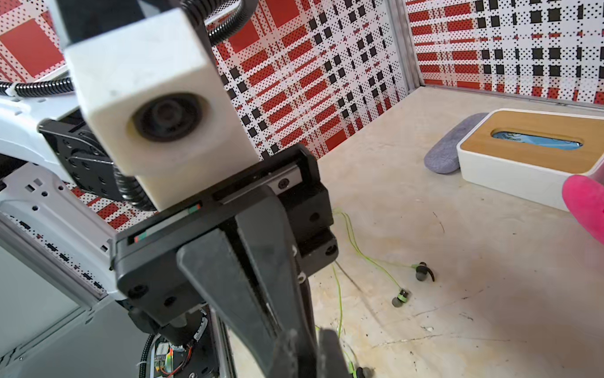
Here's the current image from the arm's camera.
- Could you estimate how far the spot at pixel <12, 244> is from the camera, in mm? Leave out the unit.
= 618
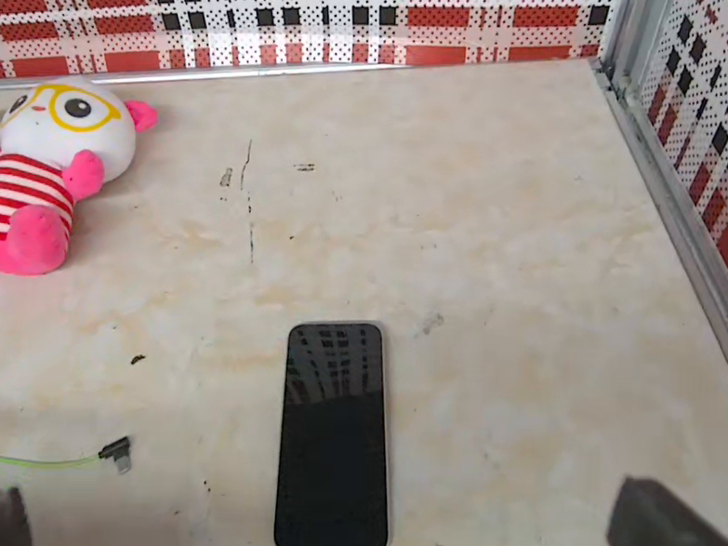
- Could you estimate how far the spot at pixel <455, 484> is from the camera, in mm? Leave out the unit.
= 424
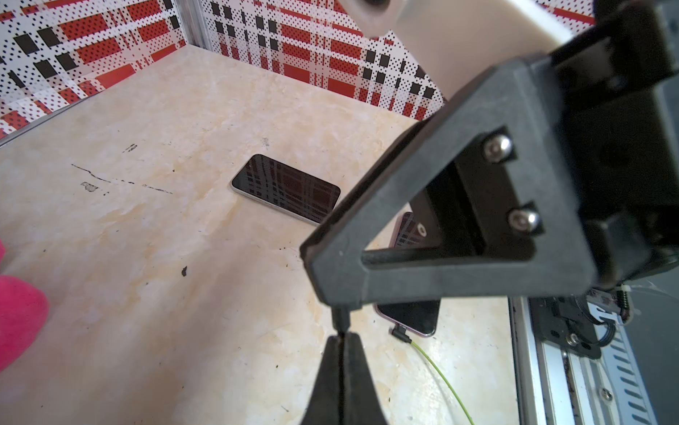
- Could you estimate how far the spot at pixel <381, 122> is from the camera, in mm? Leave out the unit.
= 491
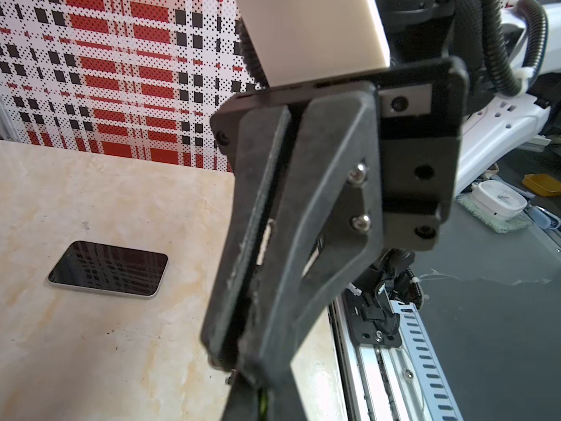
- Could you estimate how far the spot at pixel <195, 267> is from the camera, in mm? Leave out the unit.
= 416
